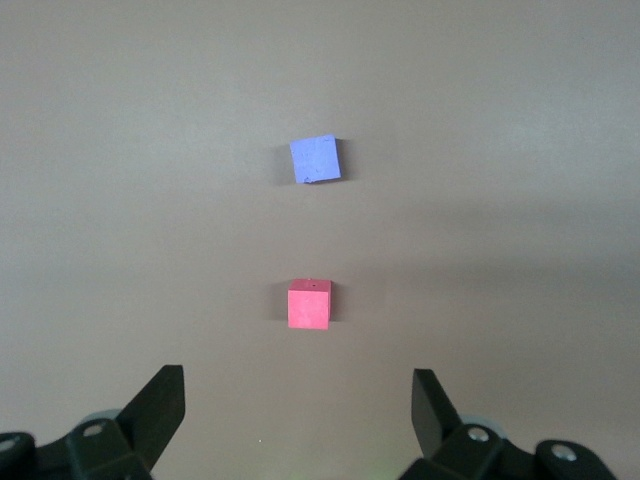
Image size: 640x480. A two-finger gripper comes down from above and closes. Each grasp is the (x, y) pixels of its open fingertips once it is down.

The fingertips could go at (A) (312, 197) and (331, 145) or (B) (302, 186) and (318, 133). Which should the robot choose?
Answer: B

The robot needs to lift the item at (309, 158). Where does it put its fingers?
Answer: [[289, 164], [345, 155]]

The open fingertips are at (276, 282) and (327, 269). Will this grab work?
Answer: No

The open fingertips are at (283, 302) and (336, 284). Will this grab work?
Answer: Yes

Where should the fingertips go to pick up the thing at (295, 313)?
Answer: [[285, 301], [337, 303]]

